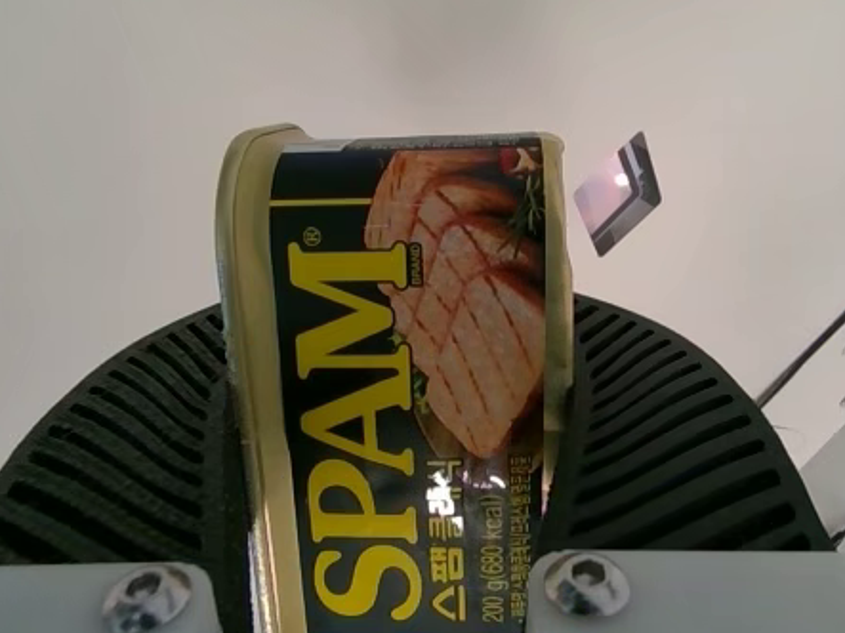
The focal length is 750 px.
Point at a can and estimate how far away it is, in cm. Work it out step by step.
Position in the image: (393, 271)
Edge pixels: (240, 410), (567, 388)
Size in pixels = sqrt((567 - 240)^2 + (410 - 388)^2) = 328 px
True size ≈ 4.6 cm
Depth = focal length * true size / size in pixels = 750 * 4.6 / 328 = 10.5 cm
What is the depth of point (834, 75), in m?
0.485
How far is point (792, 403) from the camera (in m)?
0.784
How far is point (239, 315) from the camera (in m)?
0.104
